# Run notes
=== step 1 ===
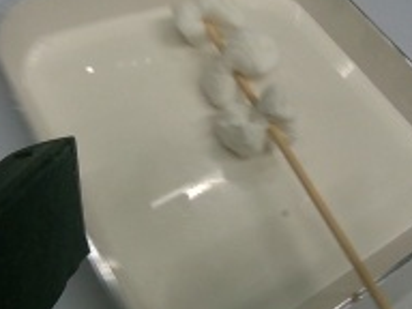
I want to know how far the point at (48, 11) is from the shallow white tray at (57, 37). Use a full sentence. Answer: Taking depth into account, the point at (48, 11) and the shallow white tray at (57, 37) are 10 mm apart.
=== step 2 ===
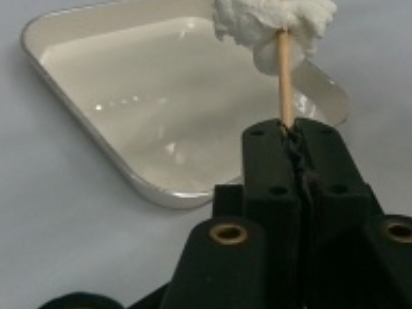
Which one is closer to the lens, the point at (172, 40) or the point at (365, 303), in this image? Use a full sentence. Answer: Comparing how far the point at (172, 40) and the point at (365, 303) are from the camera, the nearer is the point at (365, 303).
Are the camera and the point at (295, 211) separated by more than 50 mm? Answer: Yes.
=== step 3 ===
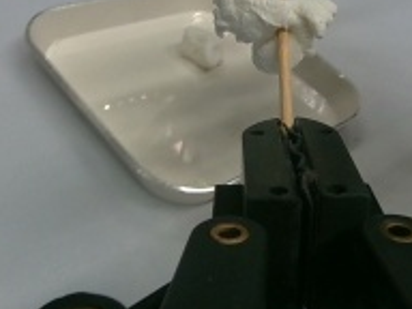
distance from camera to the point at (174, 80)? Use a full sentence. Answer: The range from the camera to the point at (174, 80) is 273 mm.
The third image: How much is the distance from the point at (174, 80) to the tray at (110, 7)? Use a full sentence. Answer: The direct distance between the point at (174, 80) and the tray at (110, 7) works out to 64 mm.
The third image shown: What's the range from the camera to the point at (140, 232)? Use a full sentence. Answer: From the lens, the point at (140, 232) is about 200 mm away.
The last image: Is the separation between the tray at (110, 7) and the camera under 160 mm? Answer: No.
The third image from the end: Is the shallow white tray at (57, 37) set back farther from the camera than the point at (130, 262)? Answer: Yes.
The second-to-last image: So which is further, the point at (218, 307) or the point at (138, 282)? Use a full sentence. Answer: Of the point at (218, 307) and the point at (138, 282), the one sitting further away is the point at (138, 282).
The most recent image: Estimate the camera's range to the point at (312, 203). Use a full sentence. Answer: The point at (312, 203) appears at a camera distance of 80 mm.
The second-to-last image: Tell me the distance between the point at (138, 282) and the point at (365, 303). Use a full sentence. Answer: The point at (138, 282) and the point at (365, 303) are 133 mm apart.
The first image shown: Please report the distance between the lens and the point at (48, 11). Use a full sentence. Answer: In camera coordinates, the point at (48, 11) has a depth of 181 mm.
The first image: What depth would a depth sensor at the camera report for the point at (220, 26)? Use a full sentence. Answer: The distance from the camera to the point at (220, 26) is 204 mm.
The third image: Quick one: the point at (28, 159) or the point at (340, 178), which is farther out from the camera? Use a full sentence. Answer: Of the two, the point at (340, 178) and the point at (28, 159), the farther is the point at (28, 159).
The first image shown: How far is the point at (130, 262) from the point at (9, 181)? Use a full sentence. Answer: The distance from the point at (130, 262) to the point at (9, 181) is 73 mm.
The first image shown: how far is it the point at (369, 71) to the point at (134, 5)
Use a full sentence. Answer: The point at (134, 5) lies at a distance from the point at (369, 71) of about 108 mm.
